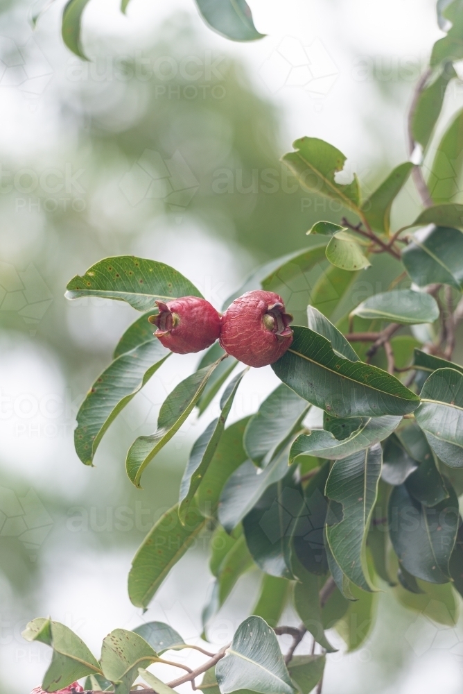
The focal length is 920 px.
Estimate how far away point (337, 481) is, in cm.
69.2
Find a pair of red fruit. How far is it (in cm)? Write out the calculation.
Pixel: (231, 329)
Endpoints: (148, 320), (291, 329)
Size in pixels = sqrt((291 - 148)^2 + (329 - 320)^2) = 143 px
True size: about 10.1 cm
Depth = focal length * true size / size in pixels = 920 * 10.1 / 143 = 65.0 cm
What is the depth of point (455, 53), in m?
0.923
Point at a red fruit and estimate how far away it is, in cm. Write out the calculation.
Pixel: (256, 328)
Endpoints: (247, 364), (267, 291)
Size in pixels = sqrt((267 - 247)^2 + (364 - 291)^2) = 76 px
True size: about 5.3 cm
Depth = focal length * true size / size in pixels = 920 * 5.3 / 76 = 64.2 cm
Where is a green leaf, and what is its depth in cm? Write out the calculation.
Pixel: (205, 449)
Endpoints: (180, 520), (245, 368)
Size in pixels = sqrt((245 - 180)^2 + (520 - 368)^2) = 165 px
True size: about 12.6 cm
Depth = focal length * true size / size in pixels = 920 * 12.6 / 165 = 70.3 cm
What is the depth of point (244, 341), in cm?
63.9
